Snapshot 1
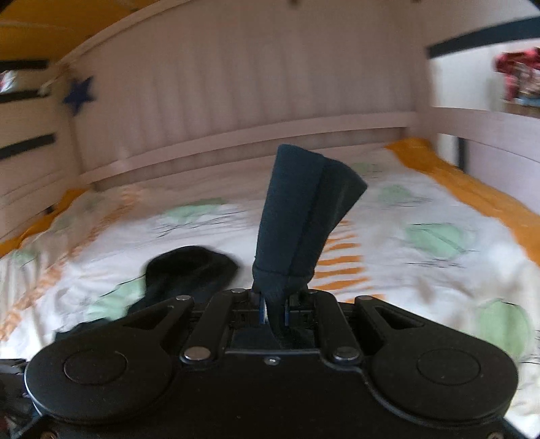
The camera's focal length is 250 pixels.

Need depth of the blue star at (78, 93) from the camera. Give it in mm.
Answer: 937
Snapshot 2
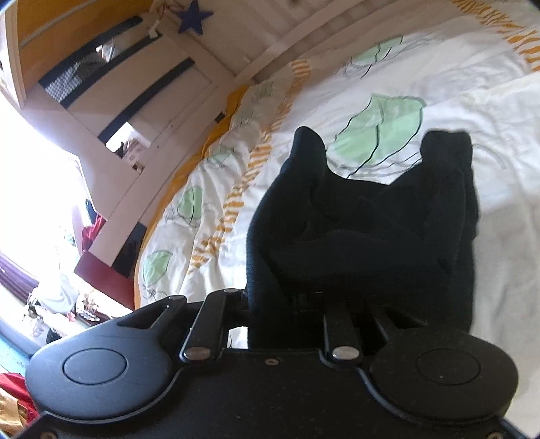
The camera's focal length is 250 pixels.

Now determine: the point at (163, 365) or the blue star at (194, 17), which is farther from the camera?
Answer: blue star at (194, 17)
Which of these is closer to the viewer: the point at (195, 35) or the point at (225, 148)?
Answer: point at (225, 148)
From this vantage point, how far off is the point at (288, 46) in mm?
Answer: 1046
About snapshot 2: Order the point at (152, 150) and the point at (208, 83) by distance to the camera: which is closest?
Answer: point at (152, 150)
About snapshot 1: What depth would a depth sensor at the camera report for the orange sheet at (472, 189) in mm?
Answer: 542
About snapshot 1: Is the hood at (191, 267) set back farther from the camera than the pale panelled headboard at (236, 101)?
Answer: no
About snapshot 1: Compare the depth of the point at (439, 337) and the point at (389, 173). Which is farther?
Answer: point at (389, 173)
